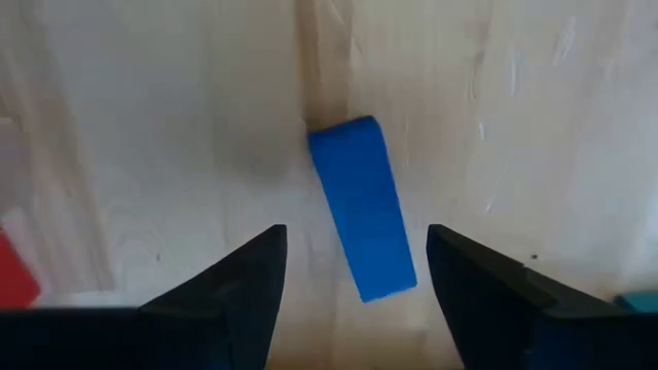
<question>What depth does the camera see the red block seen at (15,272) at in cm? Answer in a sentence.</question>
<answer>Relative to the camera, the red block seen at (15,272) sits at a depth of 12.8 cm.</answer>
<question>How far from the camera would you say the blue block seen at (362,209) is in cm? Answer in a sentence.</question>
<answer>The distance between the lens and the blue block seen at (362,209) is 12.3 cm.</answer>
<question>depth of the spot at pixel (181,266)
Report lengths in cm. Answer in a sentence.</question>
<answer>Looking through the camera, the spot at pixel (181,266) is about 14.0 cm away.</answer>
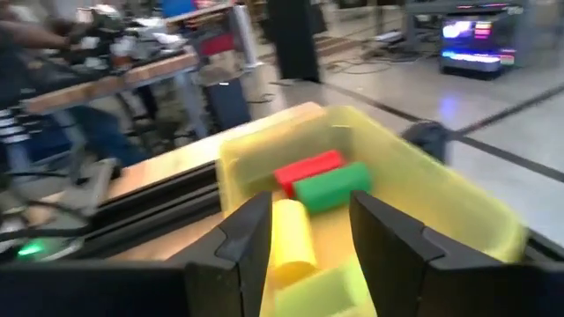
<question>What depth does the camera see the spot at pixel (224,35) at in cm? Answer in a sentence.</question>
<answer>Relative to the camera, the spot at pixel (224,35) sits at a depth of 368.1 cm.</answer>
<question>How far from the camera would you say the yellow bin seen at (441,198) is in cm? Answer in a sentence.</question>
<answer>The distance between the lens and the yellow bin seen at (441,198) is 16.5 cm.</answer>
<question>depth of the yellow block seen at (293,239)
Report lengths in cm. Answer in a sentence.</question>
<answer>Looking through the camera, the yellow block seen at (293,239) is about 18.9 cm away.</answer>
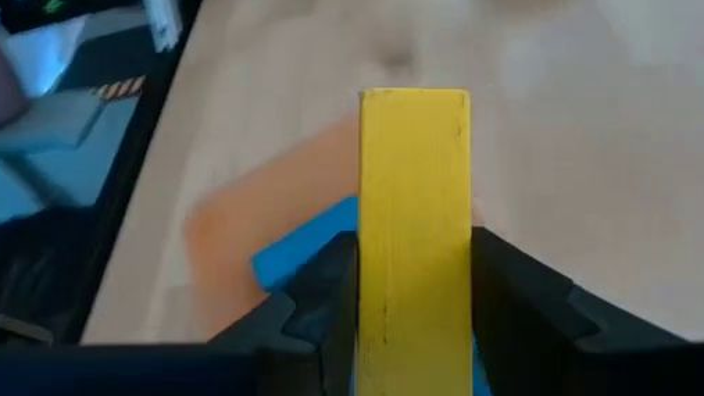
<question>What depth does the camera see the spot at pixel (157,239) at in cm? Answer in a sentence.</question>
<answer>Relative to the camera, the spot at pixel (157,239) sits at a depth of 32.7 cm.</answer>
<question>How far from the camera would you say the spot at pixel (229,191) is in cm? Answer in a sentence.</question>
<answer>The distance between the lens and the spot at pixel (229,191) is 33.3 cm.</answer>
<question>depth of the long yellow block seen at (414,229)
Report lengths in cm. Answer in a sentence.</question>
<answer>Looking through the camera, the long yellow block seen at (414,229) is about 9.6 cm away.</answer>
